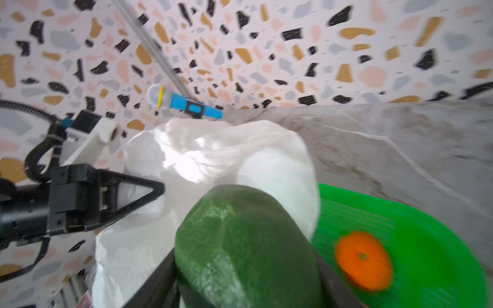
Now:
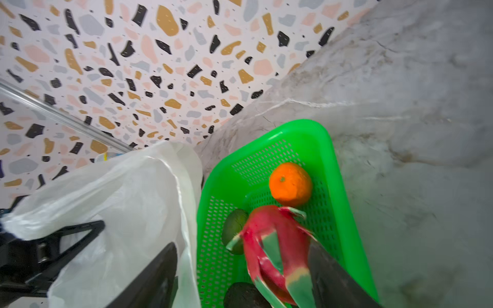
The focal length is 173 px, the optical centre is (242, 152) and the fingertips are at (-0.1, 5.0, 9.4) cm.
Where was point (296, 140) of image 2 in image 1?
[407, 230]
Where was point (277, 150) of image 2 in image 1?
[371, 218]
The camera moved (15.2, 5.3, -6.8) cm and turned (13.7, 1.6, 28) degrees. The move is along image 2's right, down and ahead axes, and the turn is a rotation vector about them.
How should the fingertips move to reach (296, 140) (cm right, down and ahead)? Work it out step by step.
Same point in image 1: (407, 230)
Lens distortion: small
With the camera's turn undone = (407, 230) rotated by (-13.7, -1.6, -28) degrees = (439, 185)
Shift in x = 439 - 296 = 143 px
Pixels from centre = 439 - 242 = 197 px
Depth = (focal length * move right - pixels from centre * move ahead) / shift = (173 * 15.2 - 197 * (-6.8)) / 143 = (2629.6 - (-1339.6)) / 143 = 3969.2 / 143 = 27.8 cm
Right of the camera = (x - centre x) * depth / focal length = (296 - 242) * 27.8 / 173 = 8.7 cm
Down from the camera = (y - centre y) * depth / focal length = (140 - 152) * 27.8 / 173 = -1.9 cm
From the fingertips = (right, down, depth) - fingertips = (8.7, -1.9, 27.8) - (-0.1, 5.0, 9.4) = (8.8, -6.9, 18.4) cm
Between the fingers? no
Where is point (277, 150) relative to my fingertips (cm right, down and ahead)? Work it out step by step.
Same point in image 1: (371, 218)
Lens distortion: small
With the camera's turn undone = (371, 218) rotated by (-13.7, -1.6, -28) degrees = (400, 191)
Shift in x = 400 - 277 = 123 px
Pixels from centre = 400 - 242 = 158 px
Depth = (focal length * move right - pixels from centre * move ahead) / shift = (173 * 15.2 - 158 * (-6.8)) / 123 = (2629.6 - (-1074.4)) / 123 = 3704 / 123 = 30.1 cm
Right of the camera = (x - centre x) * depth / focal length = (277 - 242) * 30.1 / 173 = 6.1 cm
Down from the camera = (y - centre y) * depth / focal length = (150 - 152) * 30.1 / 173 = -0.3 cm
From the fingertips = (right, down, depth) - fingertips = (6.1, -0.3, 30.1) - (-0.1, 5.0, 9.4) = (6.2, -5.3, 20.7) cm
Between the fingers? no
